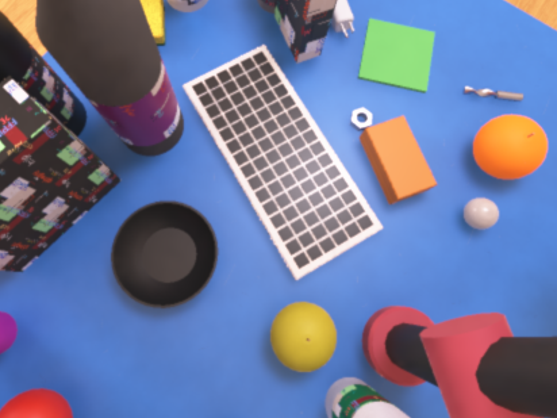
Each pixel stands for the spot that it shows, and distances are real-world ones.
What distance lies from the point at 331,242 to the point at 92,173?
11.66 inches

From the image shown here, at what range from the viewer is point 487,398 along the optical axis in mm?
312

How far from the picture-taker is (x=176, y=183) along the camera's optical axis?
544 mm

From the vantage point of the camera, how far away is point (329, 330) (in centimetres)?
46.4

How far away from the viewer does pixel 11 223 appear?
41.0 centimetres

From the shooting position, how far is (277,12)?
0.582 meters

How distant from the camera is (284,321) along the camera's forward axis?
46.5 centimetres

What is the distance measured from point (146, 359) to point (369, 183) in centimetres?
35.7

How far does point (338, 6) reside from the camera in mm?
580

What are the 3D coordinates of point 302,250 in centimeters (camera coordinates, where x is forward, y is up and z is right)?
(52.5, -5.2, 2.9)

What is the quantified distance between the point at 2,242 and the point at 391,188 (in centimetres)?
44.7

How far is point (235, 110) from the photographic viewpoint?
0.555 m

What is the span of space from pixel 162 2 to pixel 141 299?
16.29 inches

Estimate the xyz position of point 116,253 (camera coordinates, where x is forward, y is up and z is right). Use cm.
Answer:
(49.4, -5.3, -19.3)

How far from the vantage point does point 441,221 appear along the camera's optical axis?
561 millimetres

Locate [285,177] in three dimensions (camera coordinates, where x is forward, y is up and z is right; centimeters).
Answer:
(53.9, 4.1, 0.9)
